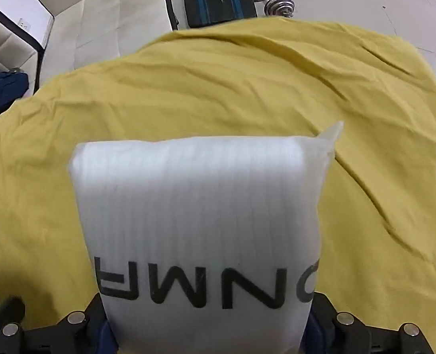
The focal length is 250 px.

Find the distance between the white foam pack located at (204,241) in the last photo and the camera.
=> 6.5 cm
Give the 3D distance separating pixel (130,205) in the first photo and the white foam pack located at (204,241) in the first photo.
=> 2.4 cm
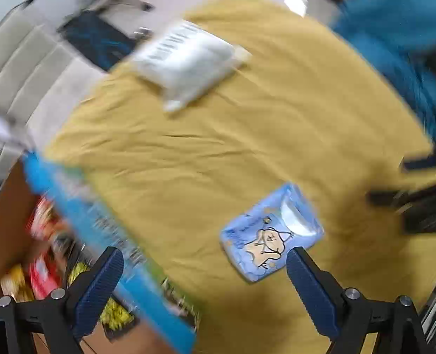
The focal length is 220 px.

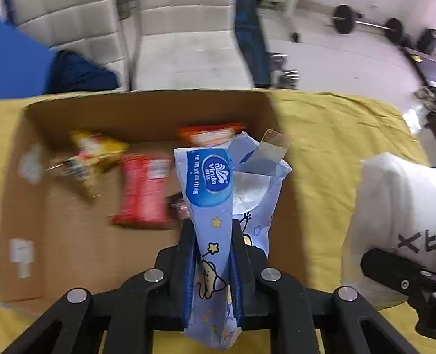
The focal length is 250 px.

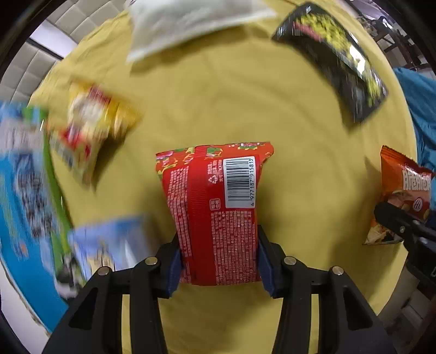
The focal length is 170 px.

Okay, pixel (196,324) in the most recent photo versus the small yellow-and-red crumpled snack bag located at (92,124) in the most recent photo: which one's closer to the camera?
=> the small yellow-and-red crumpled snack bag located at (92,124) in the most recent photo
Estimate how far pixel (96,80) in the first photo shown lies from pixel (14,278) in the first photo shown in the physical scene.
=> 18.0 cm
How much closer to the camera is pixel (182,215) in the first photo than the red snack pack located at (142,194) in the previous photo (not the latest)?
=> 24.3 cm
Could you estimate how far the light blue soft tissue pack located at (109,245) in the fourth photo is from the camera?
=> 10.7 cm
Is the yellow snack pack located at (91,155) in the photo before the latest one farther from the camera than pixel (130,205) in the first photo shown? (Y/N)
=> Y
